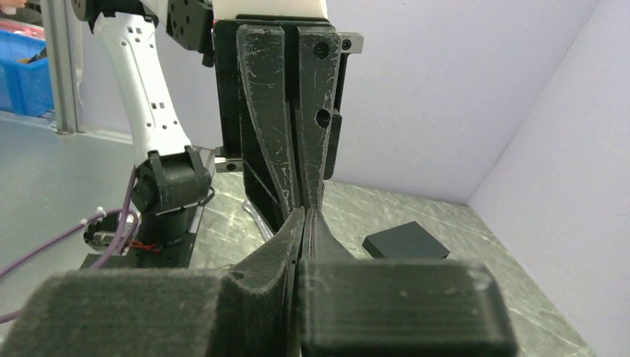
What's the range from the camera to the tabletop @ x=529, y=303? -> 62.8 centimeters, roughly.
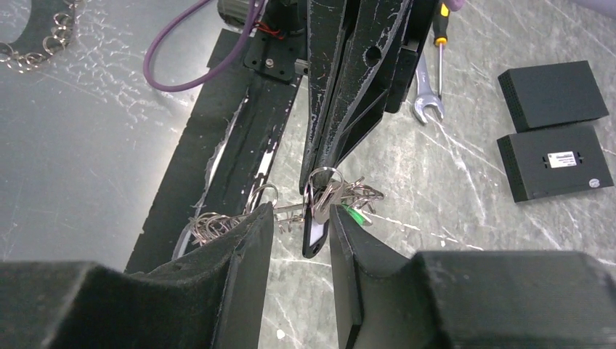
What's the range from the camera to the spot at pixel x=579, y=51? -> 56.0 centimeters, roughly.
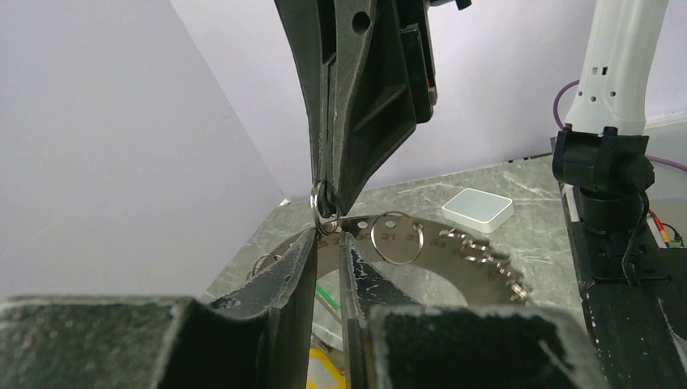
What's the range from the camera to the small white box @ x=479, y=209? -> 58.4 centimeters, roughly.
